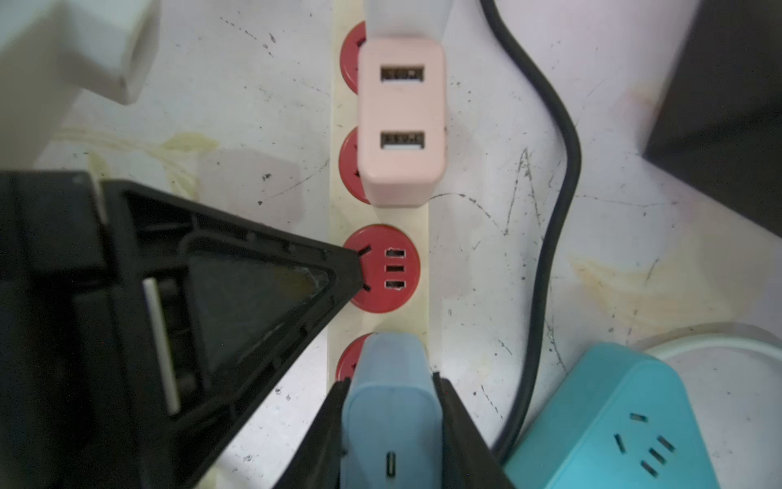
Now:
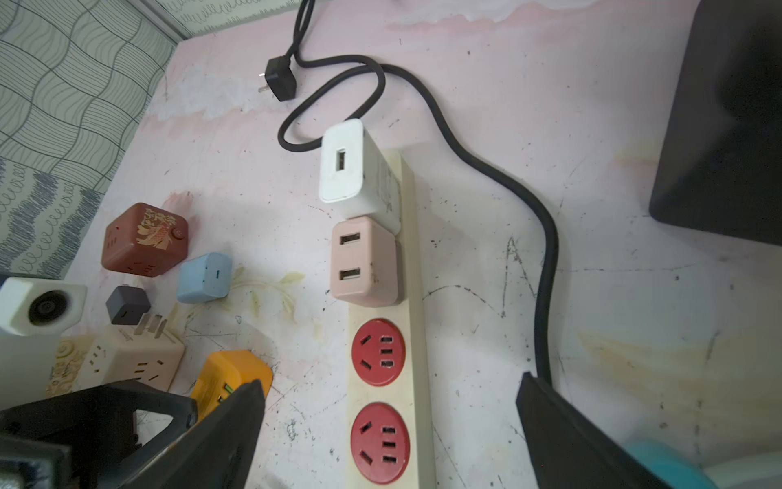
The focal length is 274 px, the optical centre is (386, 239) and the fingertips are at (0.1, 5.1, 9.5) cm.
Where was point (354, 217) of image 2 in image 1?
[409, 35]
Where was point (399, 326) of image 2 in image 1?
[412, 237]
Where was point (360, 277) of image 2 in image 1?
[424, 150]
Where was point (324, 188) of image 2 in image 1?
out of view
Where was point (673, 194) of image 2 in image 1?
[683, 143]
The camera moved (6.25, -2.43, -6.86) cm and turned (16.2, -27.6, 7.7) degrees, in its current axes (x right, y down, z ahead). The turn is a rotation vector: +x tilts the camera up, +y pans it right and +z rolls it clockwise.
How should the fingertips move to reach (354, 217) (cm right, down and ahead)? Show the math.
Match in image 1: (409, 35)
Lens distortion: small
Corrected for the turn = (409, 35) rotated by (-16.2, 27.6, -7.7) degrees = (519, 109)
Disparity in x = 519 - 354 = 165 px
Pixels from centre = 519 - 386 = 133 px
Depth = (focal length · move right - pixels from centre · move ahead) / disparity = (274 · 6.25 - 133 · (-6.86)) / 165 = (1712.5 - (-912.38)) / 165 = 2624.88 / 165 = 15.9 cm
Right of the camera = (x - centre x) · depth / focal length = (354 - 386) · 15.9 / 274 = -1.9 cm
Down from the camera = (y - centre y) · depth / focal length = (217 - 239) · 15.9 / 274 = -1.3 cm
From the fingertips = (right, down, depth) - fingertips = (-1.9, -1.3, 15.9) - (0.1, 5.1, 9.5) = (-2.0, -6.4, 6.4) cm
Would closing now pinch that exact spot? no
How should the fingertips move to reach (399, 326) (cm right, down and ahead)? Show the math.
Match in image 1: (412, 237)
Lens distortion: small
Corrected for the turn = (412, 237) rotated by (-16.2, 27.6, -7.7) degrees = (575, 310)
Disparity in x = 575 - 399 = 176 px
Pixels from centre = 575 - 386 = 189 px
Depth = (focal length · move right - pixels from centre · move ahead) / disparity = (274 · 6.25 - 189 · (-6.86)) / 176 = (1712.5 - (-1296.54)) / 176 = 3009.04 / 176 = 17.1 cm
Right of the camera ≈ 0.8 cm
Down from the camera ≈ 5.1 cm
From the fingertips = (right, down, depth) - fingertips = (0.8, 5.1, 17.1) - (0.1, 5.1, 9.5) = (0.7, 0.0, 7.6) cm
Would closing now pinch that exact spot? no
